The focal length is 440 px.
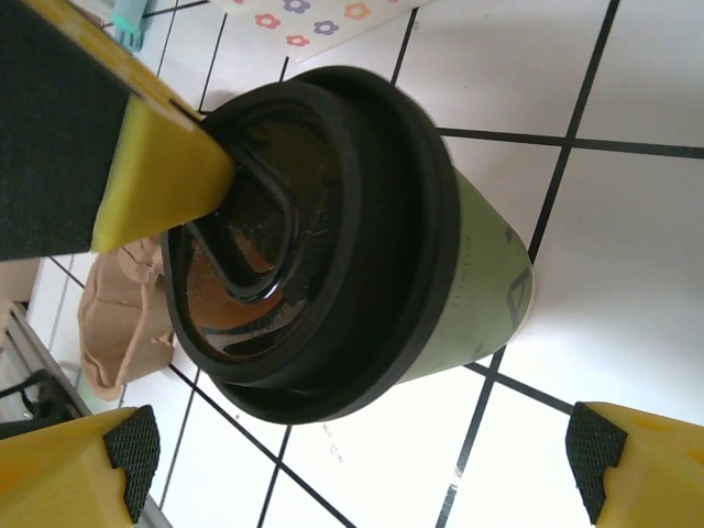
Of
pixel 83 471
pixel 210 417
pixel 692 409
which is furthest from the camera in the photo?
pixel 210 417

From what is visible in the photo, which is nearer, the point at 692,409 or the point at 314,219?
the point at 314,219

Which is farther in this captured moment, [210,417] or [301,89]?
[210,417]

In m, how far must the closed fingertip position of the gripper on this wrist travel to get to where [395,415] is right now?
0.12

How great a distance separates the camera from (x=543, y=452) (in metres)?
0.17

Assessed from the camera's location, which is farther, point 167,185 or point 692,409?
point 692,409

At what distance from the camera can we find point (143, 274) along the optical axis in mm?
302

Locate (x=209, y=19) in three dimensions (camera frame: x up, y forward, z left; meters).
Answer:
(0.217, 0.374, 0.123)

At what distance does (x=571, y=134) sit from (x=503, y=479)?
141 mm

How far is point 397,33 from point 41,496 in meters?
0.25

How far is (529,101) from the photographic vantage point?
0.613 feet

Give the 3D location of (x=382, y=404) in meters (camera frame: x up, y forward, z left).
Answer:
(-0.067, 0.213, -0.015)

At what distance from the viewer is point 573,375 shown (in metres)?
0.16

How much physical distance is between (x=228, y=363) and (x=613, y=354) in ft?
0.45

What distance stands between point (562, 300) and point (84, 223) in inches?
6.31

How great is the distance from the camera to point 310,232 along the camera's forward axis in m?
0.09

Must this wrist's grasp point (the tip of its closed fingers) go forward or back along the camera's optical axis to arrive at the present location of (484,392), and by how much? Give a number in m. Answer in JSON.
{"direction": "forward", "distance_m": 0.090}

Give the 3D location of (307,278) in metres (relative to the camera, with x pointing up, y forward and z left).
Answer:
(-0.002, 0.088, 0.009)

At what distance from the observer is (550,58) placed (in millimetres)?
183

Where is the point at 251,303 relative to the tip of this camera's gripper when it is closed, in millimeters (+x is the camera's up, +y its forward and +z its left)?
(27, 4, 25)

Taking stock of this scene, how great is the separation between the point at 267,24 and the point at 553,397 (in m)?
0.24

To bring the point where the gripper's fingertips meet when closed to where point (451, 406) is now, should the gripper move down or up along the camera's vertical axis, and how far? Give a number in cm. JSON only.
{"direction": "down", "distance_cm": 2.6}

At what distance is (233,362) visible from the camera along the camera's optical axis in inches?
3.68

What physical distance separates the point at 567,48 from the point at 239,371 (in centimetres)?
18.3

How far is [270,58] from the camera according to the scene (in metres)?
0.31

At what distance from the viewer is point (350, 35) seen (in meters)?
0.26

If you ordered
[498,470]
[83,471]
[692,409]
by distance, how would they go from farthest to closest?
1. [498,470]
2. [692,409]
3. [83,471]
